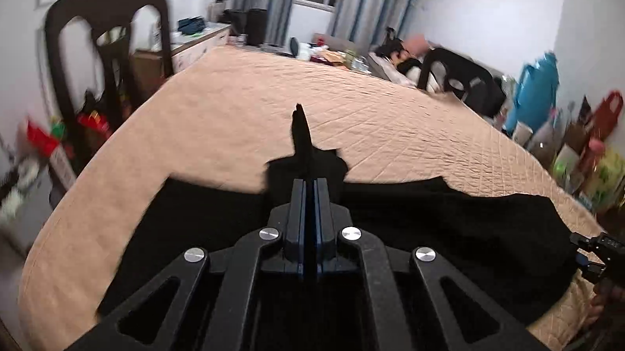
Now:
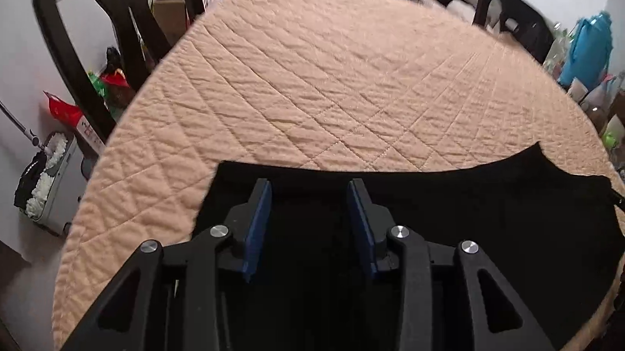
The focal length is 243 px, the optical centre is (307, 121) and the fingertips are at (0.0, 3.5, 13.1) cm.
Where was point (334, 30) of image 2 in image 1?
[276, 96]
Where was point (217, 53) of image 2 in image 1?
[179, 108]
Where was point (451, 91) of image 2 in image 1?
[362, 143]
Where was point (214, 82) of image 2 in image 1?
[174, 130]
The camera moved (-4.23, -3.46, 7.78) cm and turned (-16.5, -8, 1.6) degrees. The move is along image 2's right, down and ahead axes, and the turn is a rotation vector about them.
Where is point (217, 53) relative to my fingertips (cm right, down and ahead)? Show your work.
Same point in image 1: (179, 108)
Lens distortion: too large to triangulate
Depth by eye: about 24.1 cm
Right of the camera: about -9.7 cm
Down from the camera: about -7.4 cm
Offset = (right, down, depth) - fingertips = (-9.7, -7.4, 24.1) - (0.0, 3.5, 13.1) = (-9.7, -10.9, 11.0) cm
Is that point where the fingertips would close? no
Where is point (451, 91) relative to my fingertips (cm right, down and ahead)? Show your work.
Same point in image 1: (362, 143)
Lens distortion: too large to triangulate
Depth by eye: about 25.6 cm
Right of the camera: about 17.5 cm
Down from the camera: about -3.6 cm
Offset = (right, down, depth) - fingertips = (17.5, -3.6, 25.6) - (0.0, 3.5, 13.1) = (17.5, -7.1, 12.5) cm
Is that point where the fingertips would close? no
